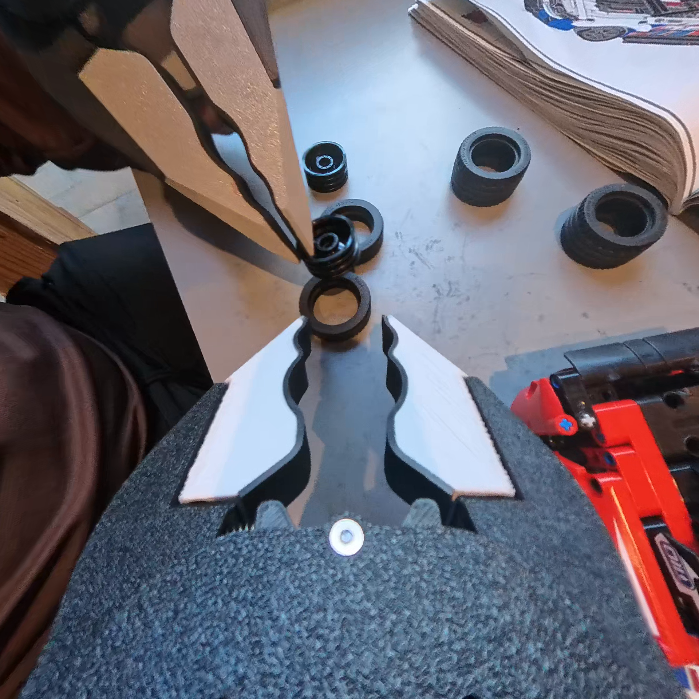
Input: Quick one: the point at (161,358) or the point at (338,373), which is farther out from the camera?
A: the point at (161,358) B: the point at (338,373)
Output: A
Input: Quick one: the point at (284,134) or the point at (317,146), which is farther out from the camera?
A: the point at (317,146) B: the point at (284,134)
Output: A
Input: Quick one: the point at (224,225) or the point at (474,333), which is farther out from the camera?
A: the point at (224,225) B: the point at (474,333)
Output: A
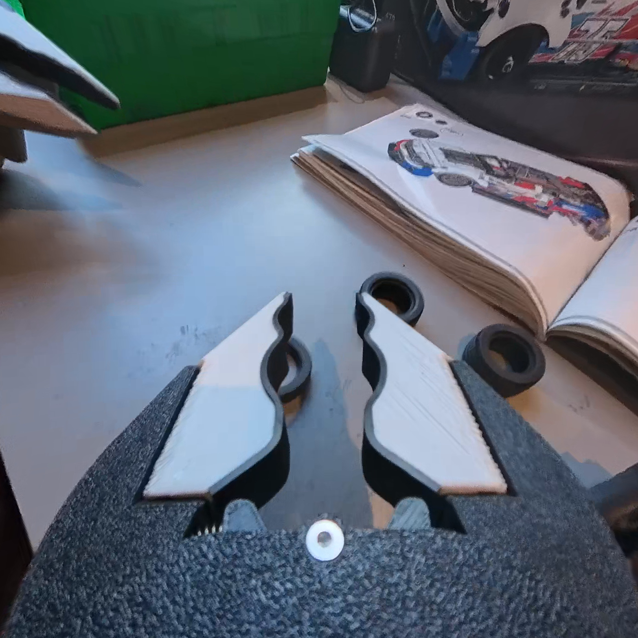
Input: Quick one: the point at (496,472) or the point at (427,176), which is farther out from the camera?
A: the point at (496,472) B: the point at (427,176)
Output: B
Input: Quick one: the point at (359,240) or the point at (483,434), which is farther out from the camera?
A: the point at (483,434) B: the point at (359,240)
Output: B
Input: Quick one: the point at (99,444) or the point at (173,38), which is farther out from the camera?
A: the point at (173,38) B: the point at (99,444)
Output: A
